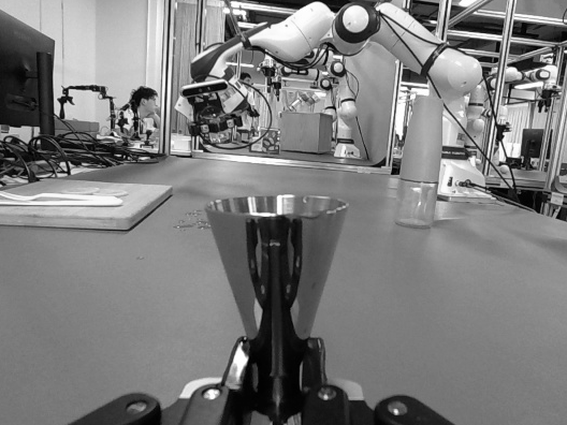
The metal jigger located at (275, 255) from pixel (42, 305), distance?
Best guess: 283 mm.
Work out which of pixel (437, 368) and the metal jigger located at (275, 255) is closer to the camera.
Looks like the metal jigger located at (275, 255).
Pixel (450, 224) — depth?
Its depth is about 791 mm.
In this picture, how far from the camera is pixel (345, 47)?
Roughly 1166 mm.
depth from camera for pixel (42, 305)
Pixel (42, 305) sits about 329 mm away.
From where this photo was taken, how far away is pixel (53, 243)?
The camera is 489 mm from pixel (53, 243).
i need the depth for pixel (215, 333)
Looks like 305 mm.
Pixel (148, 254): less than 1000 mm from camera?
yes
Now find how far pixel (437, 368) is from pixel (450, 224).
My estimate is 568 mm.
